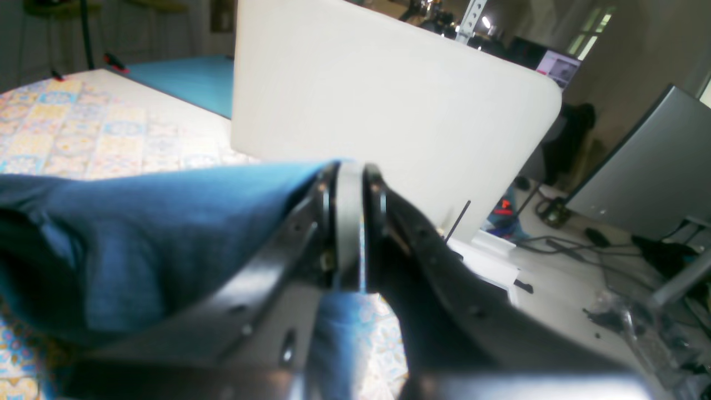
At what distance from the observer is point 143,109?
3.154 feet

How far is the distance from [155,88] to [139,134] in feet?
1.141

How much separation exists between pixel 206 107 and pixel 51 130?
0.436 metres

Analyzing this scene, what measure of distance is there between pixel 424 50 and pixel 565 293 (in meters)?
0.733

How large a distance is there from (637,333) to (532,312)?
1.064 feet

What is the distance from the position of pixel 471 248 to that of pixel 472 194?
0.448 feet

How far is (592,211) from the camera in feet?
3.303

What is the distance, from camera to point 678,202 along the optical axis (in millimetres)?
987

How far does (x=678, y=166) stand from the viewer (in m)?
0.923

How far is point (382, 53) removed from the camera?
674 mm

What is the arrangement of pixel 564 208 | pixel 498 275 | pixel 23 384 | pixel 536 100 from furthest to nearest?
pixel 564 208, pixel 498 275, pixel 536 100, pixel 23 384

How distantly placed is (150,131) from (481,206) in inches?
37.41

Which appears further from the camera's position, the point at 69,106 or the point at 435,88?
the point at 69,106

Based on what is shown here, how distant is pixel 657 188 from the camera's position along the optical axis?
961mm

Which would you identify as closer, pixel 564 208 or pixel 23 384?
pixel 23 384

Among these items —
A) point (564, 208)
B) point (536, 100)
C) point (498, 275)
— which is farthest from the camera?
point (564, 208)

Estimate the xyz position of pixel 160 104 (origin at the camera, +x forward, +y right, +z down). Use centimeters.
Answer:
(101.4, -65.5, -32.3)

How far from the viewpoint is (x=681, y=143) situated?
88.5 cm

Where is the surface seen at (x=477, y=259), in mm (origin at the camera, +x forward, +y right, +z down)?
(772, 308, 148)

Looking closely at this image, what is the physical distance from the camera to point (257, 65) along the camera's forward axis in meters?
0.759

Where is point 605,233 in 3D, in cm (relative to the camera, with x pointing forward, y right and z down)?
(120.9, 99.8, 13.2)

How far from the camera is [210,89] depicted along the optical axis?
4.015ft
